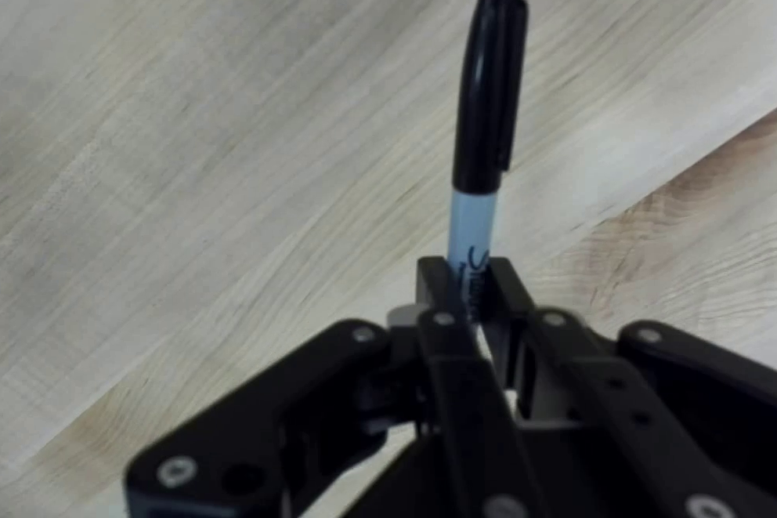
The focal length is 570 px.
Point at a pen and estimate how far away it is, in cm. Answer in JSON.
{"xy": [496, 37], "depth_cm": 13.1}
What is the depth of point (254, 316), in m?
0.266
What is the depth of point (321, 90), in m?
0.215
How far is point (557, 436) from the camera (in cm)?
9.4
